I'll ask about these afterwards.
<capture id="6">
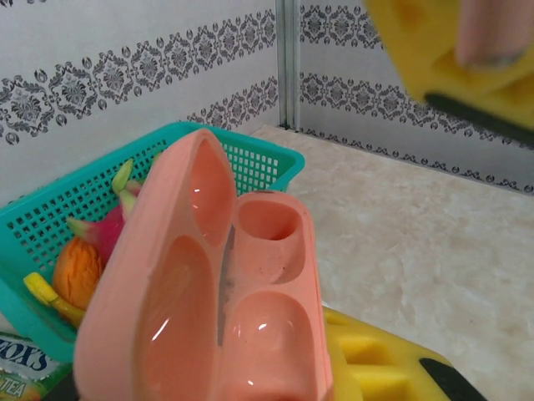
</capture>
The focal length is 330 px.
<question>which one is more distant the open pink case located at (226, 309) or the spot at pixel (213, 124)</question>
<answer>spot at pixel (213, 124)</answer>
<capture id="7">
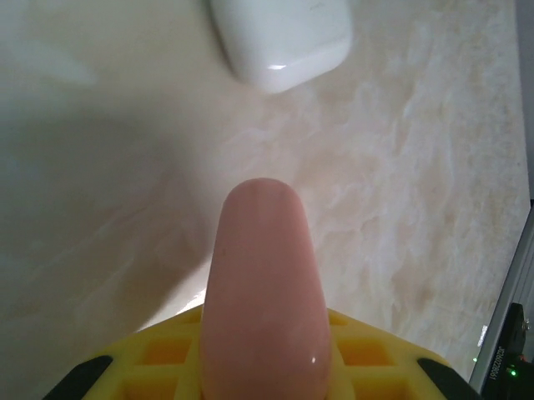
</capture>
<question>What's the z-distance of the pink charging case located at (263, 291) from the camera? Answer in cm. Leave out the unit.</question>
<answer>5.8</answer>
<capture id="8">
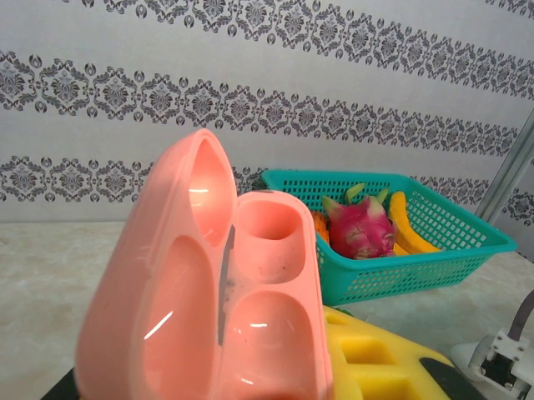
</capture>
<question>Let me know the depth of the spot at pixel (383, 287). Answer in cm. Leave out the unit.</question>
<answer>46.2</answer>
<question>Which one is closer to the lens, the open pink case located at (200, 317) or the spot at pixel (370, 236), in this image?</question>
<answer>open pink case located at (200, 317)</answer>
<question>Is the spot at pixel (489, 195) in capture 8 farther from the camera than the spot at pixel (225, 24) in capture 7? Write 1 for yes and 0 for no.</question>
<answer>1</answer>
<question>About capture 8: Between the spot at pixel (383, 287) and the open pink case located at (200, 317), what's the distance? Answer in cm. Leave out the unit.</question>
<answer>44.9</answer>
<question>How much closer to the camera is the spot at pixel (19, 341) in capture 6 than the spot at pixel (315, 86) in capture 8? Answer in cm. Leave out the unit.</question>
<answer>19.3</answer>
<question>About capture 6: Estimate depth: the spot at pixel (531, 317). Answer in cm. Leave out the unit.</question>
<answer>34.8</answer>
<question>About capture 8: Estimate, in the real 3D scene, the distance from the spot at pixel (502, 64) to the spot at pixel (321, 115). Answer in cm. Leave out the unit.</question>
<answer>40.0</answer>
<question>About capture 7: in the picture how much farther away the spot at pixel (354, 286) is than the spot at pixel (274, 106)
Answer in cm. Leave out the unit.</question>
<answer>4.3</answer>
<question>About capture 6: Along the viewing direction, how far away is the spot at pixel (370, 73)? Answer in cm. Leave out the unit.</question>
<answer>64.6</answer>
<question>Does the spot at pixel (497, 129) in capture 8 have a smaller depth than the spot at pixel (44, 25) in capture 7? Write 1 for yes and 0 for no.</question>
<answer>0</answer>
